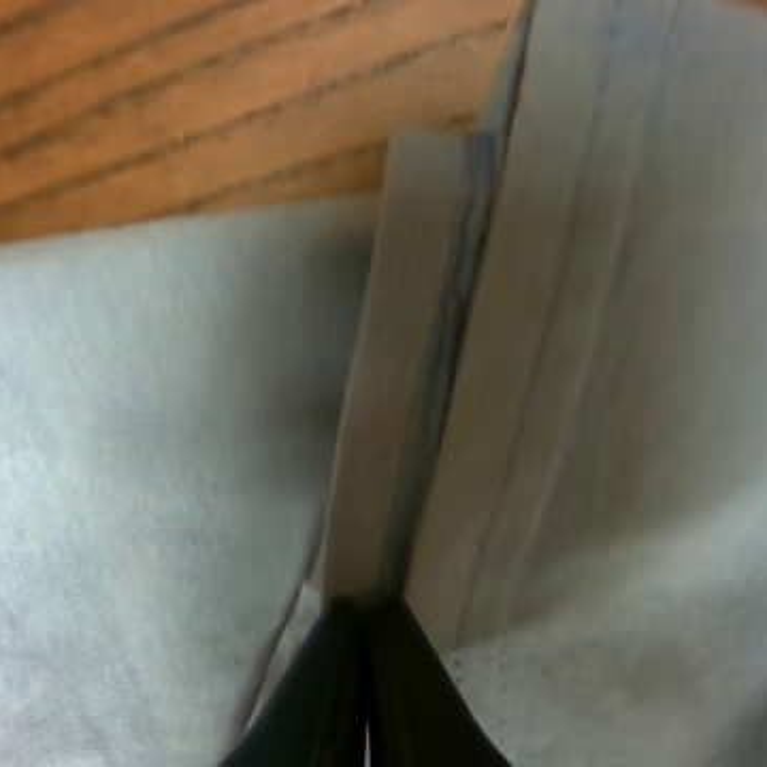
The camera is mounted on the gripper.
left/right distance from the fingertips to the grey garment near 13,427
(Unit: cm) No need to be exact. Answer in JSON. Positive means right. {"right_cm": -6}
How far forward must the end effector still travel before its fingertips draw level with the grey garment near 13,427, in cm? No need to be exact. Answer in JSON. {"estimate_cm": 3}
